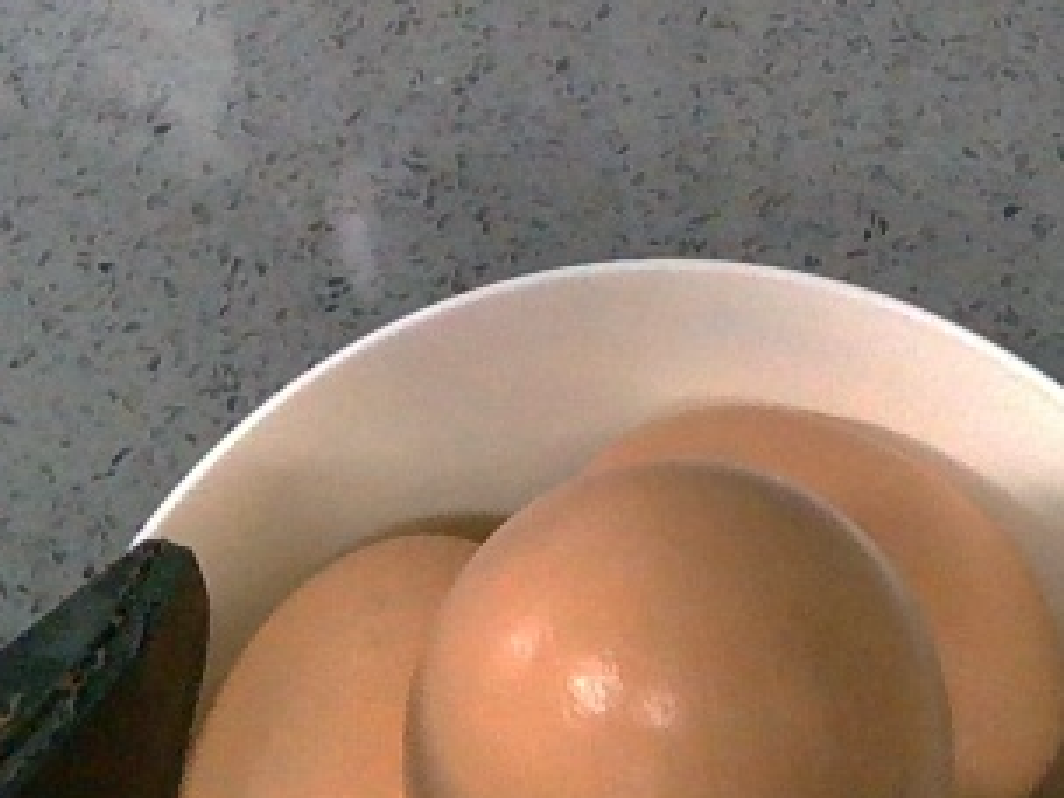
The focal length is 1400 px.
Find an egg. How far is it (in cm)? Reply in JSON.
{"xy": [680, 715], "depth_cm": 8.9}
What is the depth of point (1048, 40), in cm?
23.2
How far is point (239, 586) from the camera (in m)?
0.139
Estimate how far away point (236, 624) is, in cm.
13.9
